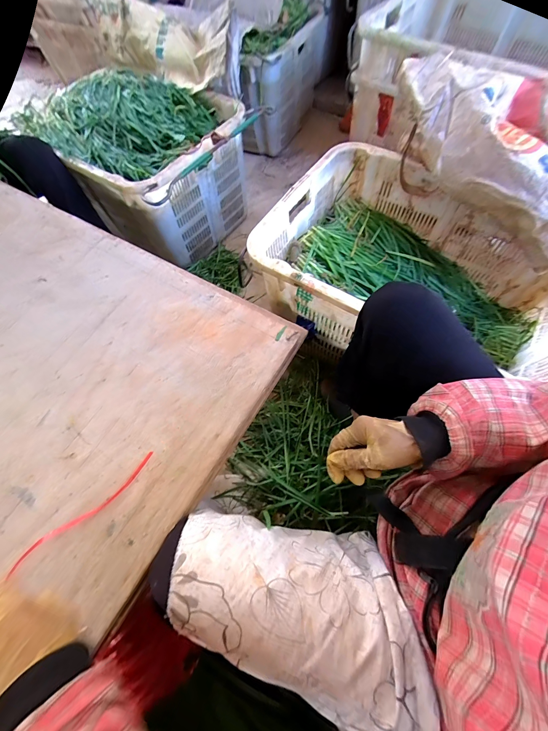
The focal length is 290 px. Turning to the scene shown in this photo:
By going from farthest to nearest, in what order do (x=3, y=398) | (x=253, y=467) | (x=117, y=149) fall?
1. (x=117, y=149)
2. (x=253, y=467)
3. (x=3, y=398)

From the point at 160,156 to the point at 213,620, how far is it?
104.6 centimetres

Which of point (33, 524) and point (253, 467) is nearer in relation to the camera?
point (33, 524)

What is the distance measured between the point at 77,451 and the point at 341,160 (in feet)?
2.825

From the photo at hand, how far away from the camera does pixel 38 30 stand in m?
1.294

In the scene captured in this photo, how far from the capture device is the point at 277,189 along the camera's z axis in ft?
3.870

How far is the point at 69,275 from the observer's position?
21.70 inches

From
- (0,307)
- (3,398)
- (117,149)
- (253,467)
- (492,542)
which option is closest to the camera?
(492,542)

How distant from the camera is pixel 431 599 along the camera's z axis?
0.309 meters

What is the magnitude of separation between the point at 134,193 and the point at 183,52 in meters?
0.545

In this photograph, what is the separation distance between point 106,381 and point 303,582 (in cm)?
39.6

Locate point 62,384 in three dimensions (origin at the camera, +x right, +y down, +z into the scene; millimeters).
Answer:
(-342, 30, 464)

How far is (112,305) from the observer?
522 mm

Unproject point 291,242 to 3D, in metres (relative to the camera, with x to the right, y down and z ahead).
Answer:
(0.045, -0.315, 0.736)

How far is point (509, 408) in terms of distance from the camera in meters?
0.320

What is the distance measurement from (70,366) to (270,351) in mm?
332

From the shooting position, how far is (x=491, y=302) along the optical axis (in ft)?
2.598

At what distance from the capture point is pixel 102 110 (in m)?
0.852

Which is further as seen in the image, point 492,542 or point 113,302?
point 113,302

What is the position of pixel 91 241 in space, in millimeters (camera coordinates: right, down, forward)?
(-367, -249, 580)

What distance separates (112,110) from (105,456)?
1005 millimetres

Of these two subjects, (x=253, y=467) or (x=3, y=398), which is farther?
(x=253, y=467)

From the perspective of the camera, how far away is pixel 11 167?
2.468ft
